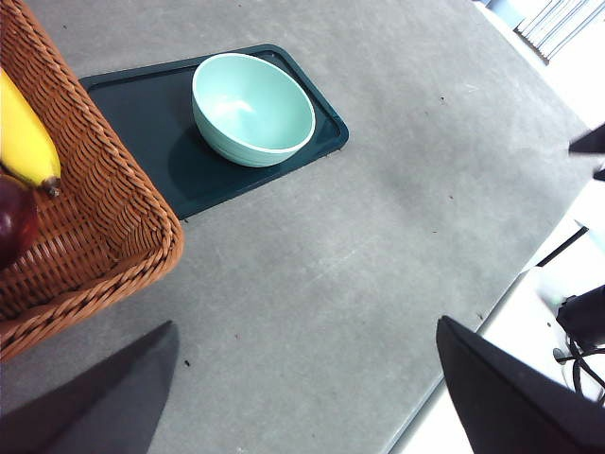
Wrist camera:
Sideways bump of the banana at (28, 151) with the gripper: leading edge is right or left, camera view?
left

After spinning the image a half circle, would the wicker basket at (110, 236) lie right or left of centre?
right

